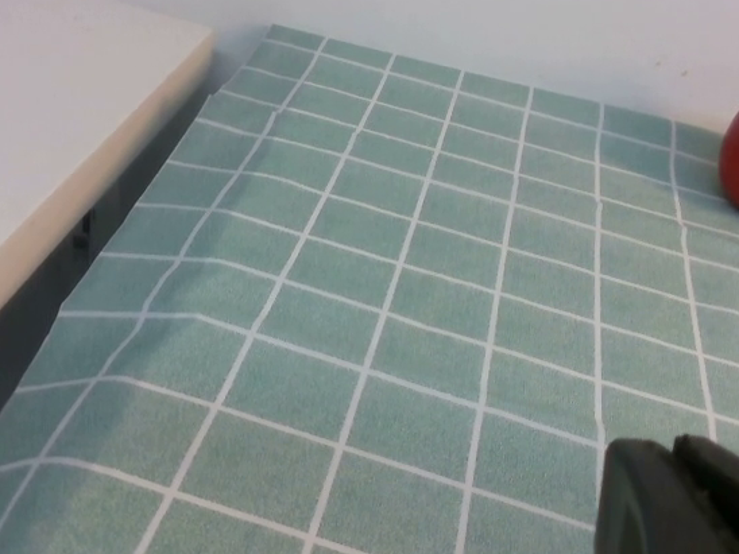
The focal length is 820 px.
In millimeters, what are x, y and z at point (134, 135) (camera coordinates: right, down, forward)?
(-125, -75, 438)

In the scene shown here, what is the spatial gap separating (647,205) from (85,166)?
32.2cm

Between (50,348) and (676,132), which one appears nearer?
(50,348)

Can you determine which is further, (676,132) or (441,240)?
(676,132)

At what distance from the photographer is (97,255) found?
40.8 centimetres

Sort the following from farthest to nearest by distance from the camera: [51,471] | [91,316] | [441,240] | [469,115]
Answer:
1. [469,115]
2. [441,240]
3. [91,316]
4. [51,471]

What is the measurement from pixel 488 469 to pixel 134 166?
0.264m

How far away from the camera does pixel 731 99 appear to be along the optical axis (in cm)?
57.7

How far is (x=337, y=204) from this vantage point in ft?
1.443

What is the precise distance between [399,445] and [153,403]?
0.095 meters

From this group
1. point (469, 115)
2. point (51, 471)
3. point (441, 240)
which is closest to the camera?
point (51, 471)

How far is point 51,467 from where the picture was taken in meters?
0.277

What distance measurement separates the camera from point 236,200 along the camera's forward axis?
1.400ft

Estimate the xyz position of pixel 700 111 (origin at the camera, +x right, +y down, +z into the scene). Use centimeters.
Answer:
(23.2, -11.7, 58.6)

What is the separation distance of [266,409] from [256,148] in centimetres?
20.1

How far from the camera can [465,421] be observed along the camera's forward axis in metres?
0.331

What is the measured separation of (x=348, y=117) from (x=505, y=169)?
0.337 feet

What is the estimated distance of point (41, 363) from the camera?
31.7 cm

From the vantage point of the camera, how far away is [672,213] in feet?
1.630

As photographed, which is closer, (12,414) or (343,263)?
(12,414)

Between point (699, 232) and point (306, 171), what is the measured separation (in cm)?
23.1

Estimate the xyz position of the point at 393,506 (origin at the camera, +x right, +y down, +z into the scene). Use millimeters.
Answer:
(8, 82, 292)

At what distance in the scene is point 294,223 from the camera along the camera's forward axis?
0.419 meters
